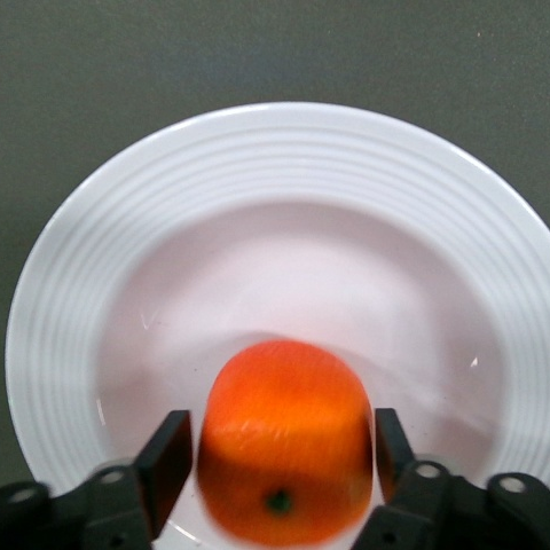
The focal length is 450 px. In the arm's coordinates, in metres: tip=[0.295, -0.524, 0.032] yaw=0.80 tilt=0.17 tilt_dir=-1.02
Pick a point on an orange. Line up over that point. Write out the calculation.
Orange: pixel (287, 440)
Where the gripper would land: (283, 447)
Offset right in the picture ≈ 0.005 m
Offset up in the picture ≈ 0.021 m
Picture right, in the arm's axes = (cos(yaw), sin(yaw)) = (cos(0.80), sin(0.80)) = (0.697, 0.717)
Picture up, in the arm's axes = (-sin(yaw), cos(yaw)) = (-0.717, 0.697)
Move = offset right × picture right + offset up × picture up = 0.005 × (0.697, 0.717) + 0.021 × (-0.717, 0.697) = (-0.012, 0.018) m
Goal = tip + move = (0.295, -0.524) + (-0.012, 0.018) = (0.283, -0.506) m
Length of the move = √((-0.012)² + 0.018²) = 0.022 m
Lined up before moving (within 0.02 m)? 0.022 ≥ 0.02, so no
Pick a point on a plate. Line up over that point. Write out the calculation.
Plate: pixel (287, 172)
Where the gripper would land: (283, 447)
Offset right in the picture ≈ 0.004 m
Offset up in the picture ≈ 0.098 m
Picture right, in the arm's axes = (cos(yaw), sin(yaw)) = (cos(0.80), sin(0.80)) = (0.697, 0.717)
Picture up, in the arm's axes = (-sin(yaw), cos(yaw)) = (-0.717, 0.697)
Move = offset right × picture right + offset up × picture up = 0.004 × (0.697, 0.717) + 0.098 × (-0.717, 0.697) = (-0.067, 0.071) m
Goal = tip + move = (0.295, -0.524) + (-0.067, 0.071) = (0.228, -0.453) m
Length of the move = √((-0.067)² + 0.071²) = 0.098 m
Lined up before moving (within 0.02 m)? 0.098 ≥ 0.02, so no
